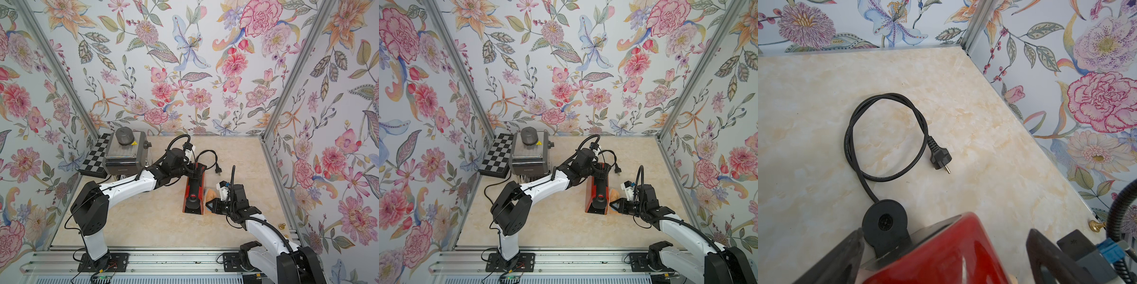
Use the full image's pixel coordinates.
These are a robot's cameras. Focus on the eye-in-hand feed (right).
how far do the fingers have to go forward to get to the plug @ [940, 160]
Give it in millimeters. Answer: Depth-wise, along the approach, the plug @ [940, 160] lies in front of the fingers by 197 mm.
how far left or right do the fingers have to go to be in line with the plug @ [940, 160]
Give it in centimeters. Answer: In the left-right direction, the plug @ [940, 160] is displaced from the claw by 1.2 cm left.
